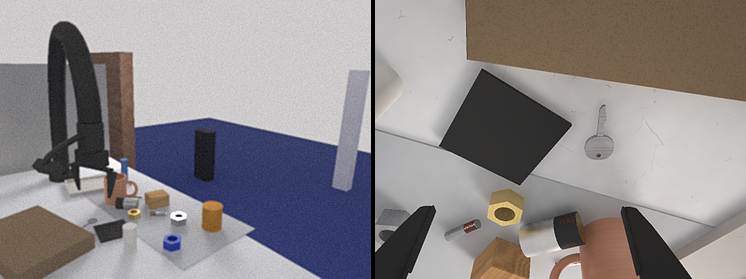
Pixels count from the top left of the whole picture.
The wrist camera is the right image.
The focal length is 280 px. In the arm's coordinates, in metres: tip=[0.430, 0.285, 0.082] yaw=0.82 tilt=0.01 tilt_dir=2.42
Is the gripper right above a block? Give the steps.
Block: at (500, 269)
Spot straight below the gripper: (536, 104)
Offset right in the picture: about -0.042 m
Offset up in the picture: about -0.175 m
Picture right, in the arm's axes = (cos(yaw), sin(yaw)) = (cos(0.82), sin(0.82)) = (0.682, 0.731)
Picture up, in the arm's axes = (-sin(yaw), cos(yaw)) = (-0.731, 0.682)
Move = offset right * picture right + offset up * picture up = -0.042 * (0.682, 0.731) + (-0.175) * (-0.731, 0.682) = (0.099, -0.150) m
Goal = tip + move = (0.430, 0.285) + (0.099, -0.150) = (0.529, 0.135) m
Distance to move = sqrt(0.099^2 + (-0.150)^2) = 0.180 m
Lined up (within 0.02 m)? 0.180 >= 0.02, so no
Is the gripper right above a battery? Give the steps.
Battery: at (552, 234)
Spot straight below the gripper: (536, 104)
Offset right in the picture: about 0.013 m
Offset up in the picture: about -0.128 m
Picture right, in the arm's axes = (cos(yaw), sin(yaw)) = (cos(0.82), sin(0.82)) = (0.682, 0.731)
Picture up, in the arm's axes = (-sin(yaw), cos(yaw)) = (-0.731, 0.682)
Move = offset right * picture right + offset up * picture up = 0.013 * (0.682, 0.731) + (-0.128) * (-0.731, 0.682) = (0.102, -0.078) m
Goal = tip + move = (0.430, 0.285) + (0.102, -0.078) = (0.532, 0.207) m
Distance to move = sqrt(0.102^2 + (-0.078)^2) = 0.128 m
Lined up (within 0.02 m)? 0.128 >= 0.02, so no
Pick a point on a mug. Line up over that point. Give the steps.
Mug: at (601, 267)
Spot straight below the gripper: (536, 104)
Offset right in the picture: about 0.058 m
Offset up in the picture: about -0.140 m
Picture right, in the arm's axes = (cos(yaw), sin(yaw)) = (cos(0.82), sin(0.82)) = (0.682, 0.731)
Picture up, in the arm's axes = (-sin(yaw), cos(yaw)) = (-0.731, 0.682)
Move = offset right * picture right + offset up * picture up = 0.058 * (0.682, 0.731) + (-0.140) * (-0.731, 0.682) = (0.142, -0.053) m
Goal = tip + move = (0.430, 0.285) + (0.142, -0.053) = (0.572, 0.232) m
Distance to move = sqrt(0.142^2 + (-0.053)^2) = 0.152 m
Lined up before the move (within 0.02 m)? 0.152 >= 0.02, so no
